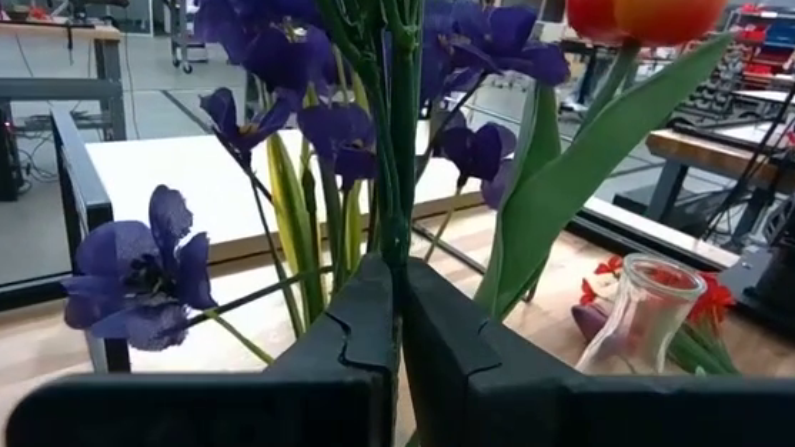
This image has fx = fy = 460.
required vertical gripper shift to the leaf at (548, 197), wrist frame: 1.4 centimetres up
gripper-frame in-plane fingertip move to the vase at (660, 289): 17.2 centimetres to the right, 8.9 centimetres down
TCP to the leaf at (548, 197) along tool axis: 1.9 centimetres
the vase at (660, 289) depth along approach from the fingertips: 14.6 centimetres
the leaf at (548, 197) lateral side vs the fingertips: right
